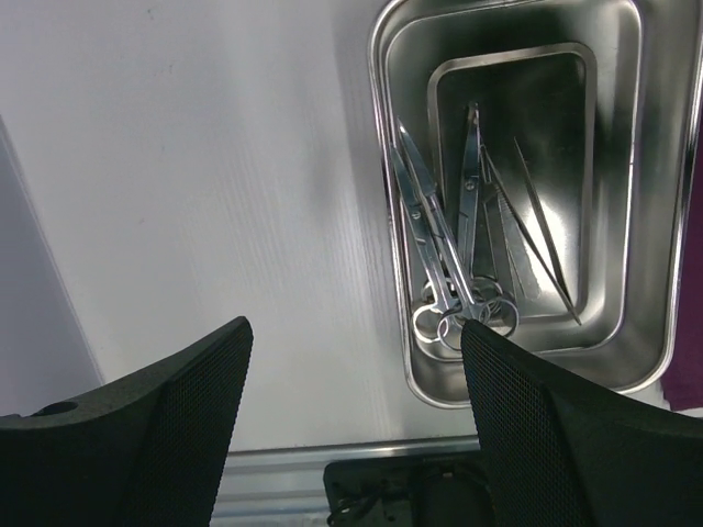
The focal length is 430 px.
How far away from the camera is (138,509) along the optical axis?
0.074 meters

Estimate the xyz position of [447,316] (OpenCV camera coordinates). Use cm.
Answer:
(6.0, 3.4, 29.0)

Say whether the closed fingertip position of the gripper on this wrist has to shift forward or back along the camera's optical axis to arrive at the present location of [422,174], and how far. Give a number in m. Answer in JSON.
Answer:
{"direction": "forward", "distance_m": 0.114}

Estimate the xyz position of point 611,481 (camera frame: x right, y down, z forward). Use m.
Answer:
(0.036, 0.031, 0.061)

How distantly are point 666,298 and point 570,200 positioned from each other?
0.079m

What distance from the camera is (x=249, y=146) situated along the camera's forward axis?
0.271m

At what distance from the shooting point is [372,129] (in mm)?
263

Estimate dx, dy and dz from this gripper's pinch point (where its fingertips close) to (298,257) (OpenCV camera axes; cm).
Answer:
(-4.0, -2.7, 14.4)

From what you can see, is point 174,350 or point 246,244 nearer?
point 246,244

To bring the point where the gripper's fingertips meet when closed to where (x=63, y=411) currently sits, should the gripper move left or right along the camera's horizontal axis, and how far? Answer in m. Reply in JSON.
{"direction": "left", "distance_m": 0.048}

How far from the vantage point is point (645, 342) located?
270 millimetres

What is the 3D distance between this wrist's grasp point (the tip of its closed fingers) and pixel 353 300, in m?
0.152

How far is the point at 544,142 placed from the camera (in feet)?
0.840

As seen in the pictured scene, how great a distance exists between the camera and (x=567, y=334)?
0.296m

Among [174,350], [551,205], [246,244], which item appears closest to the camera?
[551,205]

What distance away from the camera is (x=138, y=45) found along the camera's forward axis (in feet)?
0.836

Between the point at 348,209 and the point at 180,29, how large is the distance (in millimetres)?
146

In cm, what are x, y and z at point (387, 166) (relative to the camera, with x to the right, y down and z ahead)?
(1.7, -6.1, 26.2)

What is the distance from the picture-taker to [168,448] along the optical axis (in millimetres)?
84

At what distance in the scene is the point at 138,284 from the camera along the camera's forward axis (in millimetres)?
309

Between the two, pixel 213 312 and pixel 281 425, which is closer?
pixel 213 312

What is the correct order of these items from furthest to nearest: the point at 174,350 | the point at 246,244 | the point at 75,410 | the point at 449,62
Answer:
the point at 174,350 > the point at 246,244 > the point at 449,62 > the point at 75,410

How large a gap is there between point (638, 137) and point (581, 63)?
2.19 inches

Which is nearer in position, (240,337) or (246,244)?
(240,337)

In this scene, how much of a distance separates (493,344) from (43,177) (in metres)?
0.313

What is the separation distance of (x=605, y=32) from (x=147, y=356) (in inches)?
14.67

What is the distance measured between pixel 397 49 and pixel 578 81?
106 mm
